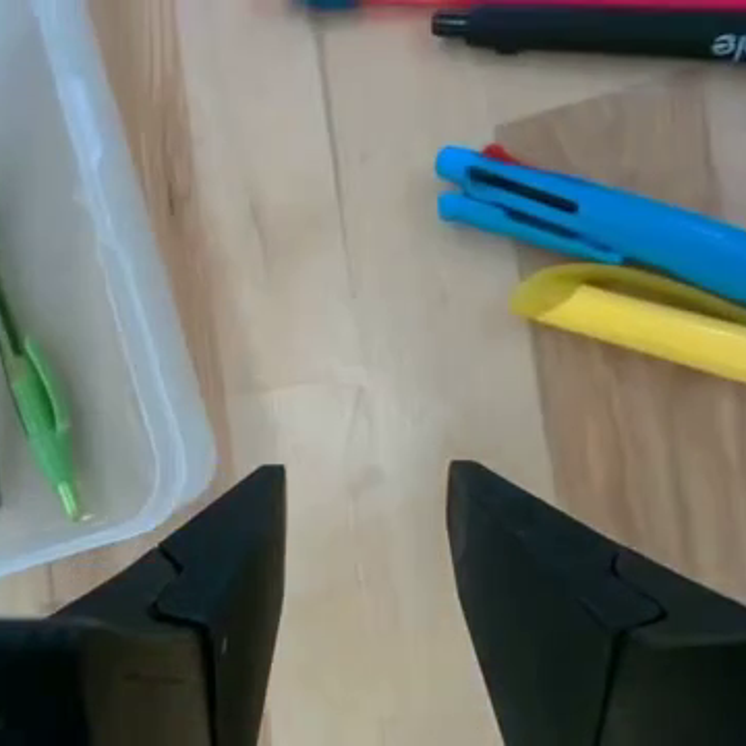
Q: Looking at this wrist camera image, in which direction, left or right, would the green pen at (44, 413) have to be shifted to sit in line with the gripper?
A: Right
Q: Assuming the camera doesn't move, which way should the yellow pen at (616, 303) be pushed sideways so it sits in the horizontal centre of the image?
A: Left
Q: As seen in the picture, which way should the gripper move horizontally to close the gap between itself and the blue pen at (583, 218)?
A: Right
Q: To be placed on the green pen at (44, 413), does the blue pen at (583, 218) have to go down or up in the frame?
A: Down
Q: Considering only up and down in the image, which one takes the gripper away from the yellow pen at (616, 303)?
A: Down
